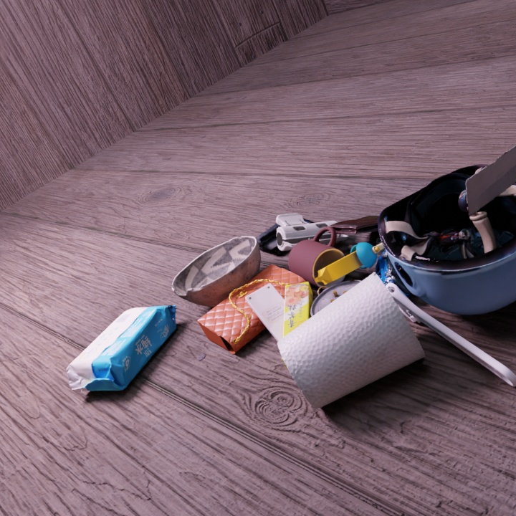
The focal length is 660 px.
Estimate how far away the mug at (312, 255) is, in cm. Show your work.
Opposite edges: (334, 228), (292, 272)
True size ≈ 10.6 cm
Size in pixels = √((334 − 292)² + (272 − 228)²) = 61 px
Depth = focal length × true size ÷ size in pixels = 660 × 10.6 ÷ 61 = 114.7 cm
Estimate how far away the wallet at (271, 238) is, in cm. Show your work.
Opposite edges: (302, 217), (272, 254)
True size ≈ 10.0 cm
Size in pixels = √((302 − 272)² + (254 − 217)²) = 48 px
Depth = focal length × true size ÷ size in pixels = 660 × 10.0 ÷ 48 = 137.5 cm
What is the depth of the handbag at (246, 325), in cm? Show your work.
Opposite edges: (211, 341), (294, 273)
True size ≈ 18.5 cm
Size in pixels = √((294 − 211)² + (341 − 273)²) = 107 px
Depth = focal length × true size ÷ size in pixels = 660 × 18.5 ÷ 107 = 114.1 cm
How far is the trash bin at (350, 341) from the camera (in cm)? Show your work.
Opposite edges: (292, 379), (404, 314)
True size ≈ 17.3 cm
Size in pixels = √((404 − 292)² + (379 − 314)²) = 129 px
Depth = focal length × true size ÷ size in pixels = 660 × 17.3 ÷ 129 = 88.5 cm
